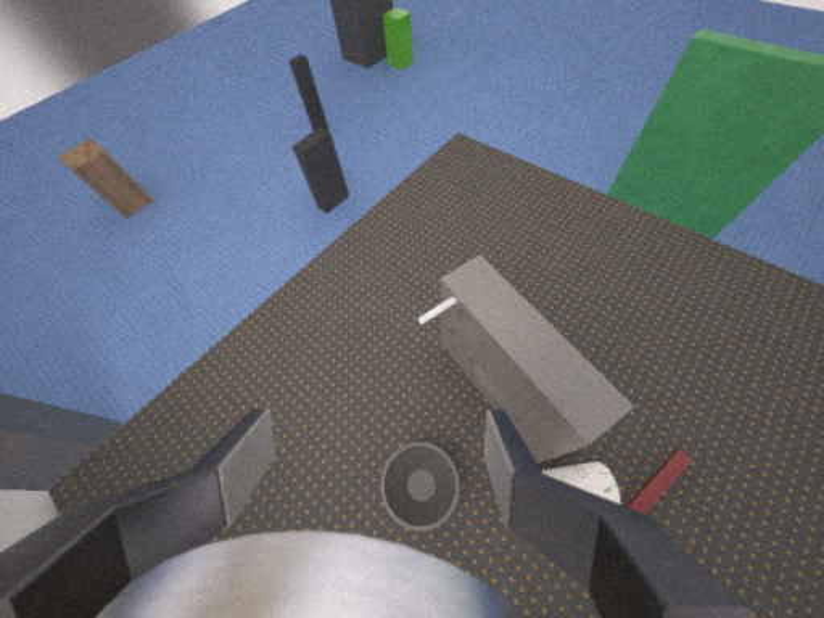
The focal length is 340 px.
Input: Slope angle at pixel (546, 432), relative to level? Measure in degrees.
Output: 90
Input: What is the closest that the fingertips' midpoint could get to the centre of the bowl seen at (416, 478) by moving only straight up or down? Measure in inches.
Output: 0.3
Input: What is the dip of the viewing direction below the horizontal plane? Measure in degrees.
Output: 60
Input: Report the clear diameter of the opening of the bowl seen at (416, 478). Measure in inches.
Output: 3.4
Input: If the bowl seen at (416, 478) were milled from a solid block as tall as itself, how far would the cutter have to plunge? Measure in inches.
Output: 1.6
